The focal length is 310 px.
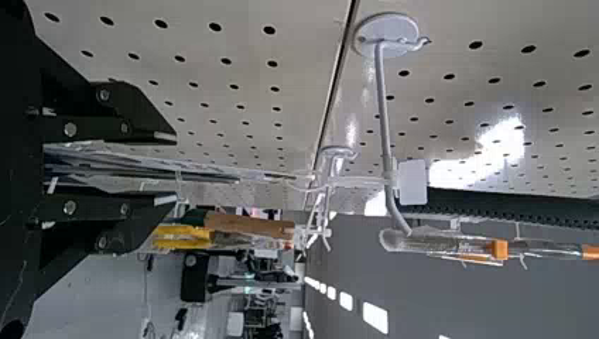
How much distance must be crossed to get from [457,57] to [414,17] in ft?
0.141

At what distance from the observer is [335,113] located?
247mm

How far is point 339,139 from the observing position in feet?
0.961

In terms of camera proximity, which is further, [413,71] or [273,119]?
[273,119]

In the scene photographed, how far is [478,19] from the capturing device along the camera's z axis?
14.8 cm

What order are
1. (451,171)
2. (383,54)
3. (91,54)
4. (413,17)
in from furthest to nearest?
(451,171)
(91,54)
(383,54)
(413,17)

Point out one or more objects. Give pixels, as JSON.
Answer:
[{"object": "pack", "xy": [233, 174]}]

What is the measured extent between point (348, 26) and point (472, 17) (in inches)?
2.38

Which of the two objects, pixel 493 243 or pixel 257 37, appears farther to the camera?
pixel 493 243

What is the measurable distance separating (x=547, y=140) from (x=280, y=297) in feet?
13.941

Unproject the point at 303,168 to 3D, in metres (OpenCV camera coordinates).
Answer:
(0.004, 0.001, 0.386)

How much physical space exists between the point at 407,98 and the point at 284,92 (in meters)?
0.088

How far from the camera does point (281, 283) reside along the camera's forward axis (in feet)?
12.840

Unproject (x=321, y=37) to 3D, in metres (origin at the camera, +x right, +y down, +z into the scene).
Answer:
(0.012, -0.072, 0.167)

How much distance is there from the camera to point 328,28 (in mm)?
161

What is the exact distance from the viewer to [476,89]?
0.203m

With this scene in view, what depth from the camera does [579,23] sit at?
14.8 cm

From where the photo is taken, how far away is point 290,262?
4061 mm
